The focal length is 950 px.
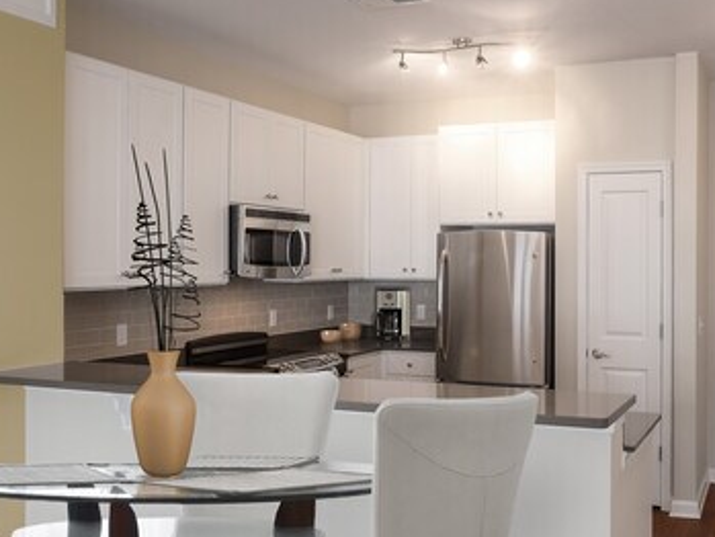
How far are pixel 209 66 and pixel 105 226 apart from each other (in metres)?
1.58

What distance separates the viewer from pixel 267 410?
2739mm

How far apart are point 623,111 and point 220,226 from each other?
7.65 ft

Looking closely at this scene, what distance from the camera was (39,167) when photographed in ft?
11.9

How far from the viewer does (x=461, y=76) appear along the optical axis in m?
5.68

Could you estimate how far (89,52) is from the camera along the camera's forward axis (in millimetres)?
4402

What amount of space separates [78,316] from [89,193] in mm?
743

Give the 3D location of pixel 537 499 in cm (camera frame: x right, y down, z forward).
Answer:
(52, 67, 274)

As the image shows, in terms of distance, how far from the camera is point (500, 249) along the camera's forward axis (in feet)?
17.9

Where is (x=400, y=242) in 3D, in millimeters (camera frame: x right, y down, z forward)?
(283, -168, 6203)

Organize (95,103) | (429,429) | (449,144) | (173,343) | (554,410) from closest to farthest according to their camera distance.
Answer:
(429,429)
(554,410)
(95,103)
(173,343)
(449,144)

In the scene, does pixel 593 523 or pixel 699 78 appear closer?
pixel 593 523

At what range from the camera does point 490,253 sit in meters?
5.48

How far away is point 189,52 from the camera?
16.6 feet

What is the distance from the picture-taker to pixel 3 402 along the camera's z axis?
3.50 meters

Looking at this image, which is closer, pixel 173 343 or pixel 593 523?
pixel 593 523

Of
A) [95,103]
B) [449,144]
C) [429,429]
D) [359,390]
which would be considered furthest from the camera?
[449,144]

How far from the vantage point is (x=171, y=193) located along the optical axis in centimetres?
441

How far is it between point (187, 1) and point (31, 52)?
0.82 metres

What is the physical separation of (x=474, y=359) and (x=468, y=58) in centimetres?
170

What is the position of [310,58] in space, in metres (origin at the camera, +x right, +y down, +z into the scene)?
(-0.26, -1.15, 5.22)

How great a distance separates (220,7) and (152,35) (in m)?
0.66

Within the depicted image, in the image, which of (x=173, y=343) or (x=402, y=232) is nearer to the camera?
(x=173, y=343)
